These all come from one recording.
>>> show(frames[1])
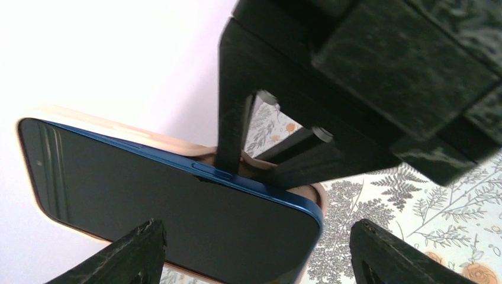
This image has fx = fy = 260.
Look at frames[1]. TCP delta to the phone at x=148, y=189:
49 millimetres left, 3 millimetres up, 23 millimetres forward
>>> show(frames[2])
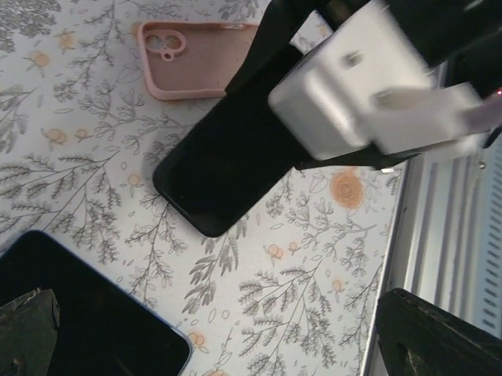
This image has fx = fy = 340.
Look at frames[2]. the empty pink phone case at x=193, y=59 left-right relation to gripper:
left
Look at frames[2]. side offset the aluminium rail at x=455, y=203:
275 millimetres right
